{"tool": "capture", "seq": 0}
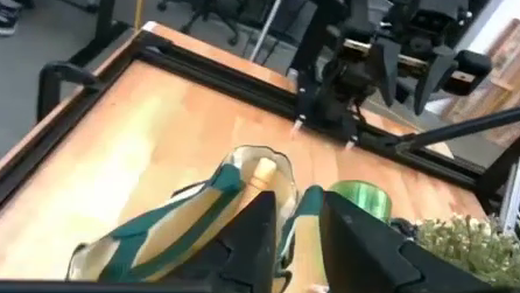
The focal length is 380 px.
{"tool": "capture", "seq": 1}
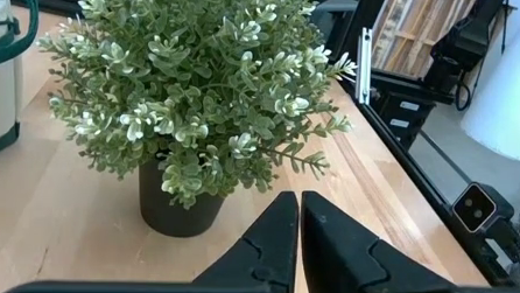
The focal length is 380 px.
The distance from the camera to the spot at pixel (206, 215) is 305 millimetres.
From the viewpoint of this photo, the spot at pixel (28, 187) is 305 millimetres away.
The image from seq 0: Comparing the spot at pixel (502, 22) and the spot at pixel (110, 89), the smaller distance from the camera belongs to the spot at pixel (110, 89).
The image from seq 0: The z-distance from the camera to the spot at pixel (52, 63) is 502 millimetres.
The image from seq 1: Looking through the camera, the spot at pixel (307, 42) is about 230 millimetres away.
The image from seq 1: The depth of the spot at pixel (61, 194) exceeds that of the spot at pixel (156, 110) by 117 millimetres.
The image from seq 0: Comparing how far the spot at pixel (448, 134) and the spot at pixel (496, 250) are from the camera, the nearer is the spot at pixel (496, 250).
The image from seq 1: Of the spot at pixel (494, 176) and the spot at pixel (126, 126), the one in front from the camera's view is the spot at pixel (126, 126).
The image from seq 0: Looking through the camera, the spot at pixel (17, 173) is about 382 millimetres away.
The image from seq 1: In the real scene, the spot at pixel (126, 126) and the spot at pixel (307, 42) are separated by 117 millimetres, point to point.
